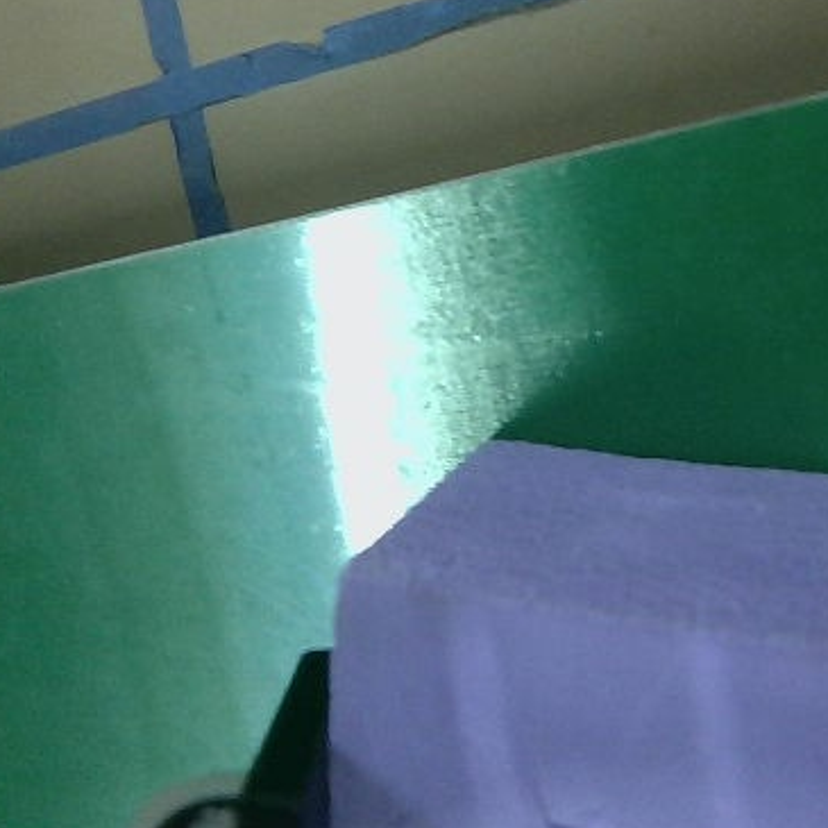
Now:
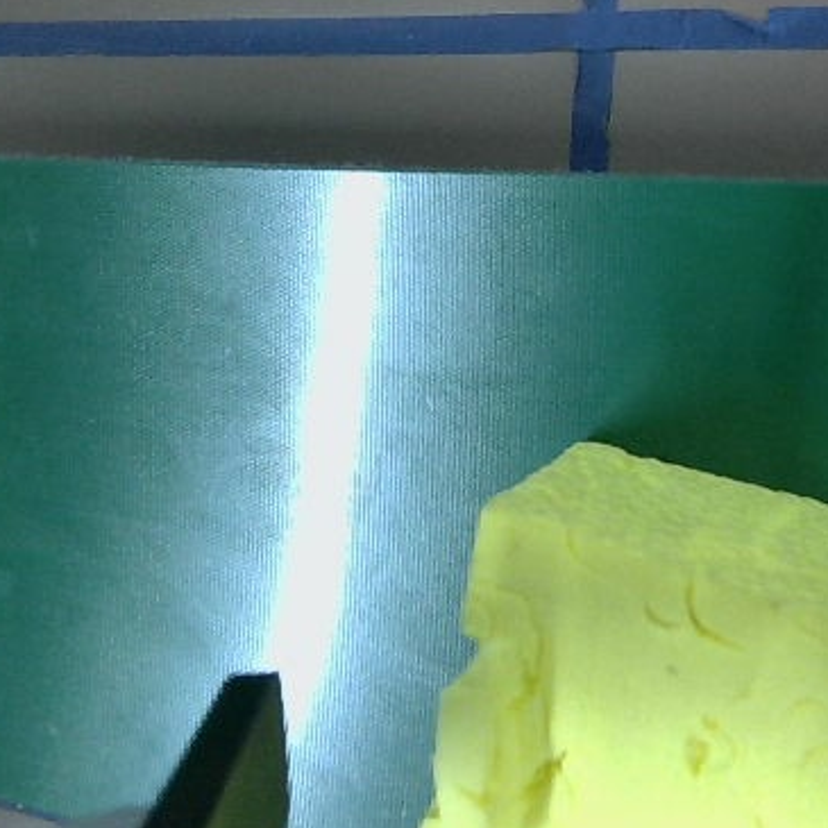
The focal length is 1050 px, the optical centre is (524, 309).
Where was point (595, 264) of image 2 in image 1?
[111, 355]
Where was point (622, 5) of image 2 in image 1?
[195, 62]
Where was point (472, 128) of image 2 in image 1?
[101, 219]
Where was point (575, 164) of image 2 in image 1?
[199, 230]
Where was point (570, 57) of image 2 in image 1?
[165, 126]
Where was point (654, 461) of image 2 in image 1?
moved
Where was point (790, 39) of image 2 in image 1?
[352, 54]
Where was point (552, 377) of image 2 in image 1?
[110, 477]
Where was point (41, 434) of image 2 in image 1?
out of view
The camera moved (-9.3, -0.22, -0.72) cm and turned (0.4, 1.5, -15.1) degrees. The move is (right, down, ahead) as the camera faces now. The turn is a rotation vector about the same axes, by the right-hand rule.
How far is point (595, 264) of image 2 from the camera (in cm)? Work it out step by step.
In image 1: (111, 355)
Lens distortion: small
With the camera's turn undone = (111, 355) rotated by (-0.4, -1.5, 15.1) degrees = (81, 249)
Parallax in x = 81 - 595 = -514 px
Pixels from centre = 81 - 524 = -443 px
Depth = (focal length · move right - pixels from centre · move ahead) / parallax = (1050 · (-9.3) - (-443) · (-0.72)) / (-514) = (-9765 - 318.96) / (-514) = -10083.96 / (-514) = 19.6 cm
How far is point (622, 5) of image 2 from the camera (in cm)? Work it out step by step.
In image 1: (195, 62)
Lens distortion: small
With the camera's turn undone = (195, 62) rotated by (-0.4, -1.5, 15.1) degrees = (241, -13)
Parallax in x = 241 - 622 = -381 px
Pixels from centre = 241 - 524 = -283 px
Depth = (focal length · move right - pixels from centre · move ahead) / parallax = (1050 · (-9.3) - (-283) · (-0.72)) / (-381) = (-9765 - 203.76) / (-381) = -9968.76 / (-381) = 26.2 cm
